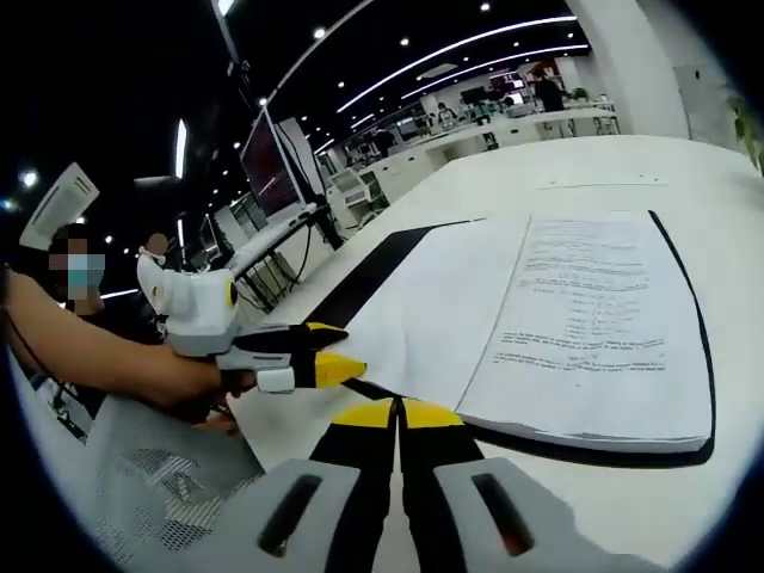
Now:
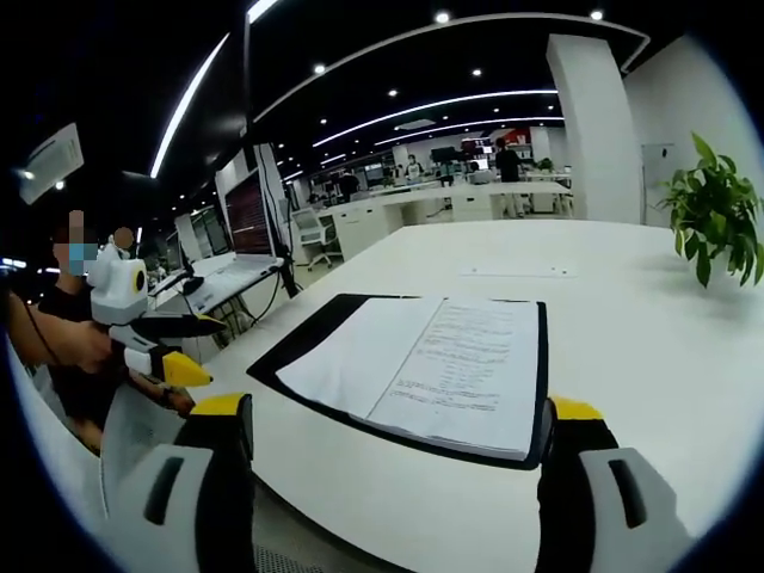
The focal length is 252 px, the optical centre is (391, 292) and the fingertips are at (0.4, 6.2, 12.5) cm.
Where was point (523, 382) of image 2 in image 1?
[682, 316]
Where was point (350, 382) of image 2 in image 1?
[422, 346]
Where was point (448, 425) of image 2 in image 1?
[602, 408]
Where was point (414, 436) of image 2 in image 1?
[547, 436]
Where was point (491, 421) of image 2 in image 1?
[664, 390]
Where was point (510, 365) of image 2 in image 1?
[656, 293]
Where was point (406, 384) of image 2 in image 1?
[517, 339]
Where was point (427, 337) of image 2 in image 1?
[528, 261]
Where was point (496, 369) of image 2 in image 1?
[641, 300]
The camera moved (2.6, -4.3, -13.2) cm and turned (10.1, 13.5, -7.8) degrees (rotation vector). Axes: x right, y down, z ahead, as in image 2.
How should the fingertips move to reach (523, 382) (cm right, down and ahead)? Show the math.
Same point in image 1: (682, 316)
Lens distortion: too large to triangulate
Estimated depth ≈ 26.0 cm
Right of the camera ≈ 15.9 cm
Down from the camera ≈ 10.8 cm
From the fingertips = (right, down, depth) - fingertips = (15.9, 10.8, 26.0) - (0.4, 6.2, 12.5) = (15.5, 4.6, 13.5) cm
Is that point where the fingertips would close? no
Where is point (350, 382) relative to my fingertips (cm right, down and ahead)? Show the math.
Same point in image 1: (422, 346)
Lens distortion: too large to triangulate
Estimated depth ≈ 33.5 cm
Right of the camera ≈ -5.8 cm
Down from the camera ≈ 12.6 cm
From the fingertips = (right, down, depth) - fingertips = (-5.8, 12.6, 33.5) - (0.4, 6.2, 12.5) = (-6.2, 6.4, 21.0) cm
Is that point where the fingertips would close? no
